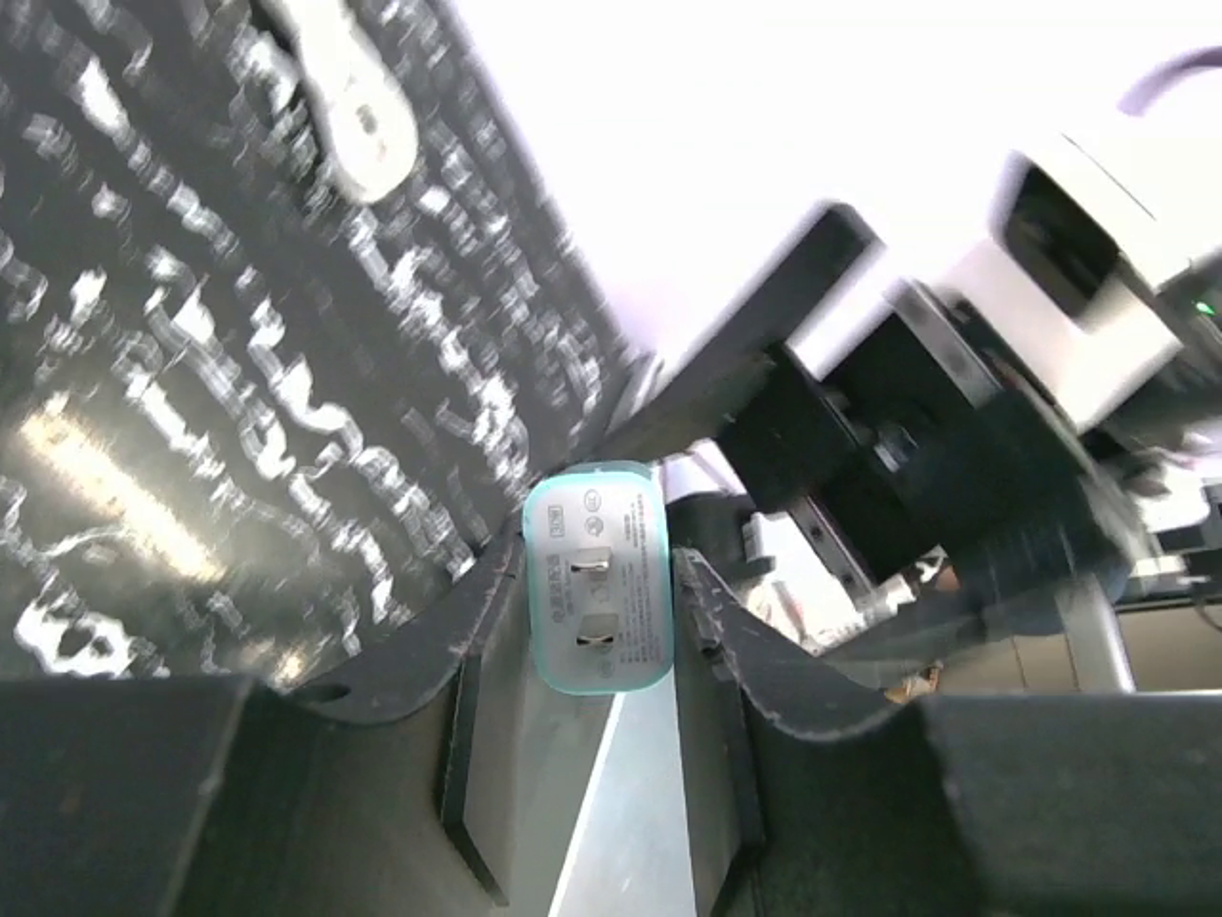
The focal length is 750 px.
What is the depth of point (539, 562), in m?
0.137
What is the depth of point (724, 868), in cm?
7.1
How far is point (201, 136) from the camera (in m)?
0.390
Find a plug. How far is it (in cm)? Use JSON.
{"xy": [598, 608], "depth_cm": 13.6}
